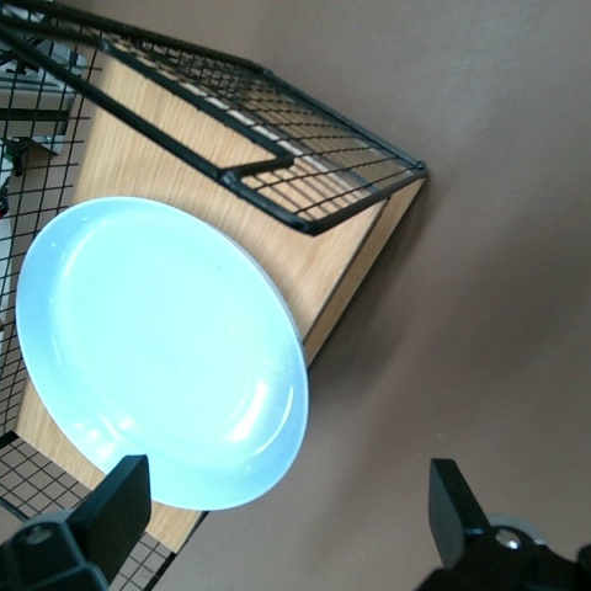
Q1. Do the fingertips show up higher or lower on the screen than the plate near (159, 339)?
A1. lower

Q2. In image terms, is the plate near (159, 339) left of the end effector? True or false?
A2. true

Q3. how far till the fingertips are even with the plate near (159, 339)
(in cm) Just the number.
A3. 11.3

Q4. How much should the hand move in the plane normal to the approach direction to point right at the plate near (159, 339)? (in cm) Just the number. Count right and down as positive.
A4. (-8.3, -2.3)

